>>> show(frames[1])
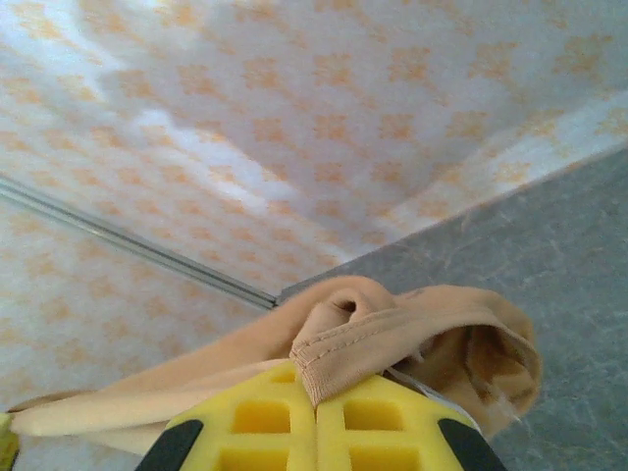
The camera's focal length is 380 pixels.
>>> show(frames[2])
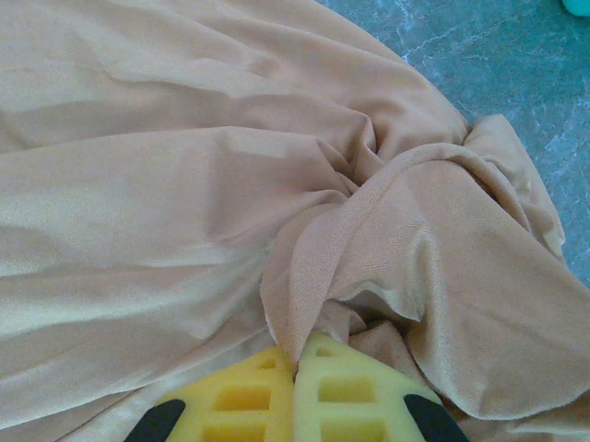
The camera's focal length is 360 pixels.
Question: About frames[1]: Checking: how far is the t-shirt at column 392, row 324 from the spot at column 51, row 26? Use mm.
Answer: Roughly 591 millimeters.

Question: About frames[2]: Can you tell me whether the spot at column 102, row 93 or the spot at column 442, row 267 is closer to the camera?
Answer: Should be the spot at column 442, row 267.

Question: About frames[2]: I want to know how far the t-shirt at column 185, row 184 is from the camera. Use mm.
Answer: 149 millimeters.

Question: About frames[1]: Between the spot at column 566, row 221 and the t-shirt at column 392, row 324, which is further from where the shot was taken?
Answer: The spot at column 566, row 221 is deeper.

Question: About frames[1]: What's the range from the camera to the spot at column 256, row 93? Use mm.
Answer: I'd say 523 millimeters.

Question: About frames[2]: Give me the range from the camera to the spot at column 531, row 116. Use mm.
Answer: 277 millimeters from the camera.

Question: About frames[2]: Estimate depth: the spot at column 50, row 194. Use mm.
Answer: Roughly 136 millimeters from the viewpoint.

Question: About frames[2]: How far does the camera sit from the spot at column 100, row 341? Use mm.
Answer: 138 millimeters or so.

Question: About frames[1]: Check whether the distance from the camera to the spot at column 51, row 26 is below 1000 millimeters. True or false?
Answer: True

